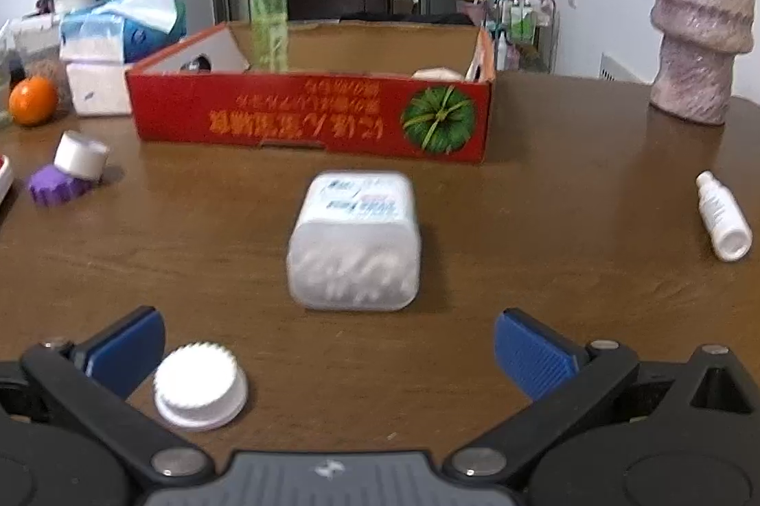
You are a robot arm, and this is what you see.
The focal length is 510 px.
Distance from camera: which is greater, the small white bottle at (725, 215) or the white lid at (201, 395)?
the small white bottle

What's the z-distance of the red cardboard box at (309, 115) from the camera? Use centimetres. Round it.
41 centimetres

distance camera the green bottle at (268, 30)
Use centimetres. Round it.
44 centimetres

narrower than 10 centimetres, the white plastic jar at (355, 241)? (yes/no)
yes

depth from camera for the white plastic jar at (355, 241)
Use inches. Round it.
10 inches

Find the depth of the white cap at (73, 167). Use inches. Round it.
15 inches

